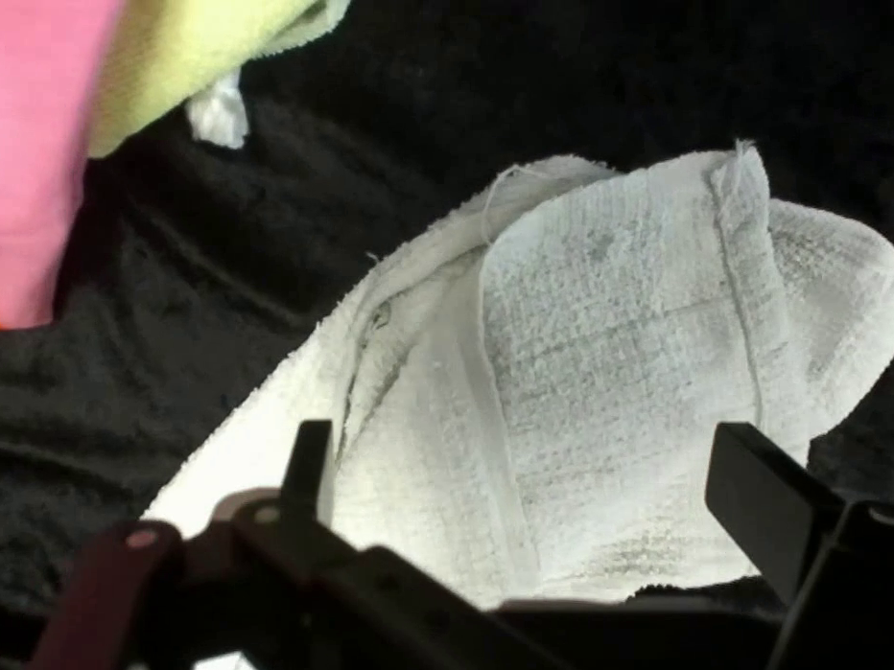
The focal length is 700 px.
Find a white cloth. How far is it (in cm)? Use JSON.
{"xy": [527, 370], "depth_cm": 20.4}
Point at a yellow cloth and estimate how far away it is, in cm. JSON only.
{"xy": [185, 39], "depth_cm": 18.0}
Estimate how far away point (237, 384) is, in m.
0.246
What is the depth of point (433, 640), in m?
0.081
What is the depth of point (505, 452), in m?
0.213
